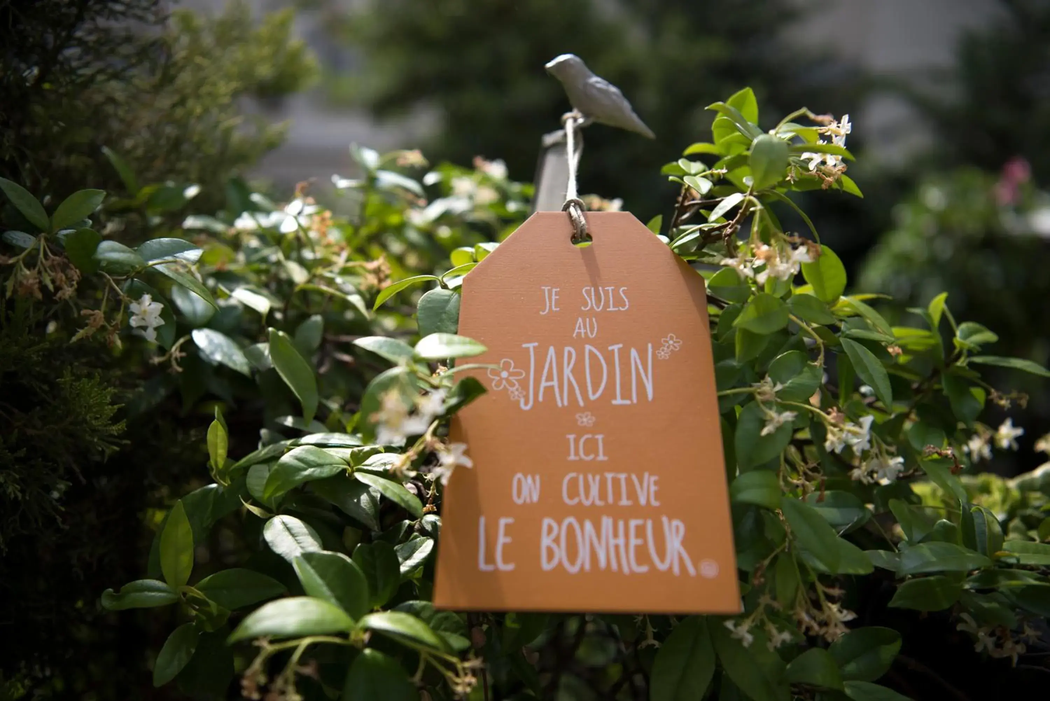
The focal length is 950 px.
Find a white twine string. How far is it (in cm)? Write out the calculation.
Position in the image: (571, 185)
Endpoints: (569, 112), (578, 242)
Size in the image = √((578 - 569)² + (242 - 112)²) = 130 px
Real size ≈ 6.9 cm
Distance = focal length × real size / size in the image = 950 × 6.9 / 130 = 50.4 cm
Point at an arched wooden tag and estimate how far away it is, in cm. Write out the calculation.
Position in the image: (588, 433)
Endpoints: (588, 215), (591, 610)
Size in the image = √((591 - 588)² + (610 - 215)²) = 395 px
Real size ≈ 18.3 cm
Distance = focal length × real size / size in the image = 950 × 18.3 / 395 = 44.0 cm
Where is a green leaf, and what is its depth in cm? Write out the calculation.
Position in the image: (293, 619)
Endpoints: (230, 635), (353, 619)
Size in the image = √((353 - 230)² + (635 - 619)²) = 124 px
Real size ≈ 4.9 cm
Distance = focal length × real size / size in the image = 950 × 4.9 / 124 = 37.5 cm
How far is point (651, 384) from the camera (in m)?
0.455
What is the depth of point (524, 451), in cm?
44.0
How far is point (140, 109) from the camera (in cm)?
72.8
